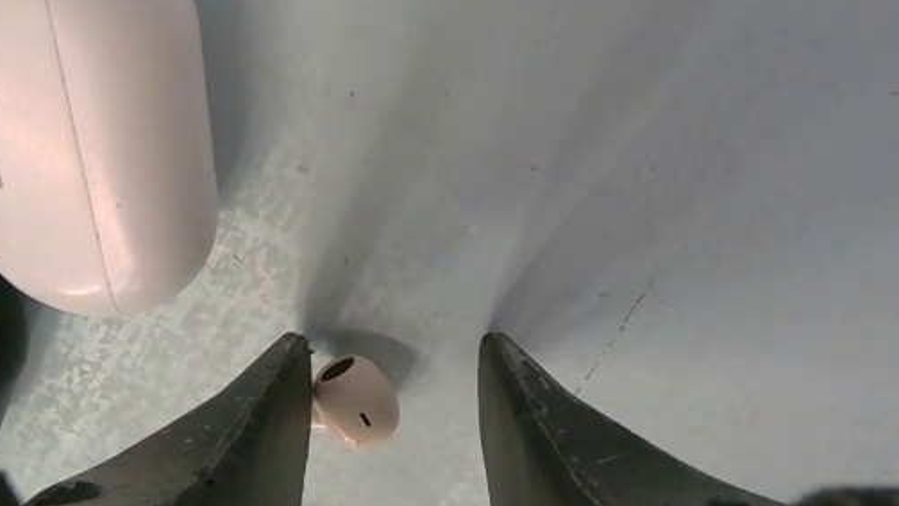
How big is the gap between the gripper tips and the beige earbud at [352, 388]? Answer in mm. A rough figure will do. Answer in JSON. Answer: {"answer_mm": 11}
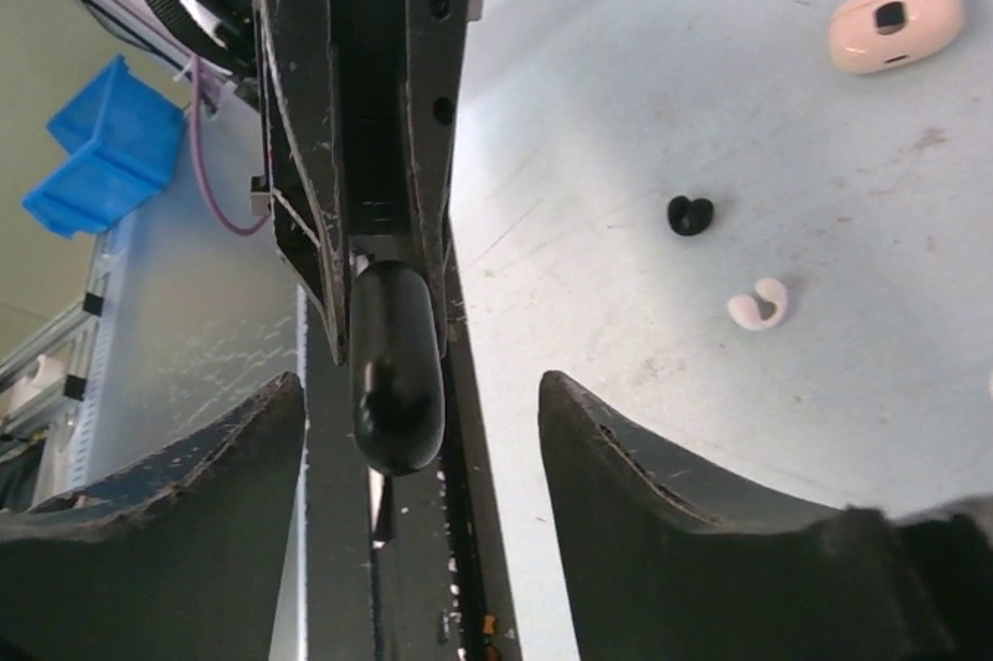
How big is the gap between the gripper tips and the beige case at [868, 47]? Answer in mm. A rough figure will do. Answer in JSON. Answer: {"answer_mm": 315}
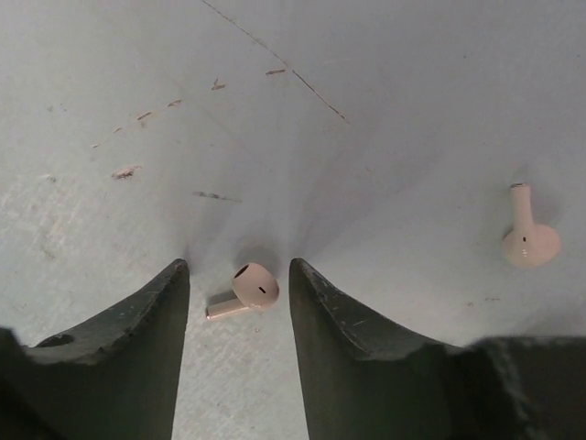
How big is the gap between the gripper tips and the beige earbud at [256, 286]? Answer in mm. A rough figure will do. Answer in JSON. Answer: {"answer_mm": 11}
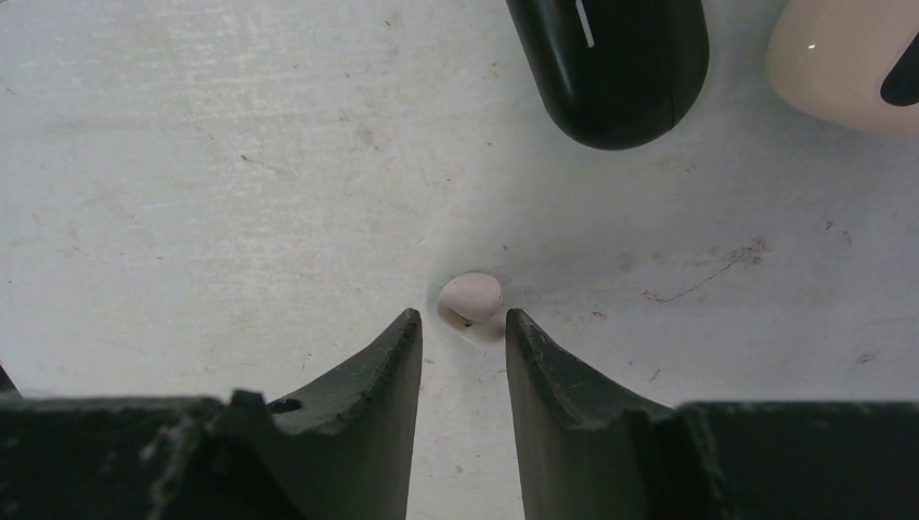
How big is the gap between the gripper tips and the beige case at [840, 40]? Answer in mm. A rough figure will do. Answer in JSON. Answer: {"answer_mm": 117}
